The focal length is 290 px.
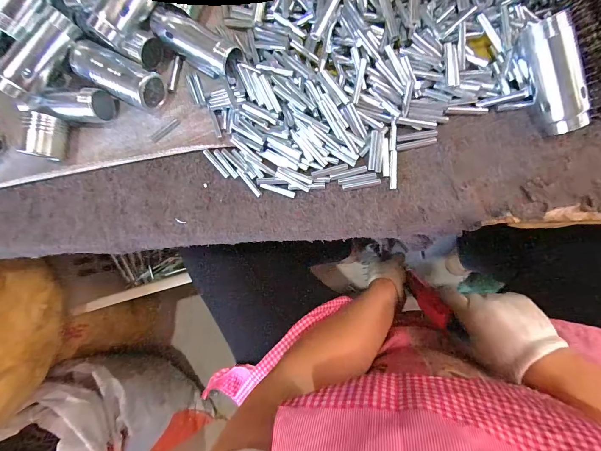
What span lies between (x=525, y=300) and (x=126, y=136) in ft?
1.44

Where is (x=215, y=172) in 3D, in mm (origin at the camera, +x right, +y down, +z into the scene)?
(-67, -42, 228)

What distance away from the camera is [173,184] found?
235 millimetres

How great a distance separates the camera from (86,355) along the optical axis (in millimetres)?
642

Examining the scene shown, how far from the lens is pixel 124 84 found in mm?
211

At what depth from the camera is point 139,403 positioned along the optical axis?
2.167 feet

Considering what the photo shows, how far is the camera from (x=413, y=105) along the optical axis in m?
0.20

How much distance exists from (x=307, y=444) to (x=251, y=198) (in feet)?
0.55

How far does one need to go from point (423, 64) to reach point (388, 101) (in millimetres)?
32

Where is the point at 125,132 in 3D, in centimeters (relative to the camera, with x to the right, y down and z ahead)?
(-14.7, -7.8, 24.1)

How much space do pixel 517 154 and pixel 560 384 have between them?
23.0 centimetres

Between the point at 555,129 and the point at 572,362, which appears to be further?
the point at 572,362

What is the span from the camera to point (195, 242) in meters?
0.24

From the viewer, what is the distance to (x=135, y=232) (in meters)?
0.24

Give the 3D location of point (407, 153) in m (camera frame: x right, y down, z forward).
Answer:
(0.079, -0.053, 0.212)

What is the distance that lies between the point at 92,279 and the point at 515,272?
3.153ft

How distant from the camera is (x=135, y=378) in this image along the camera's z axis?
0.69 meters

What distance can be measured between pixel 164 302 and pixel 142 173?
71.4 cm

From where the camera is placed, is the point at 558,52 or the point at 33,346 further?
the point at 33,346

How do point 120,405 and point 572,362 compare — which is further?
point 120,405

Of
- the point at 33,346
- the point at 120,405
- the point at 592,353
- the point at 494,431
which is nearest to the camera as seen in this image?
the point at 494,431

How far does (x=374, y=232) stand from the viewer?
0.22m

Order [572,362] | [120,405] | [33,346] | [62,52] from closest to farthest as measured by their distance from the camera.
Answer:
[62,52] → [572,362] → [33,346] → [120,405]
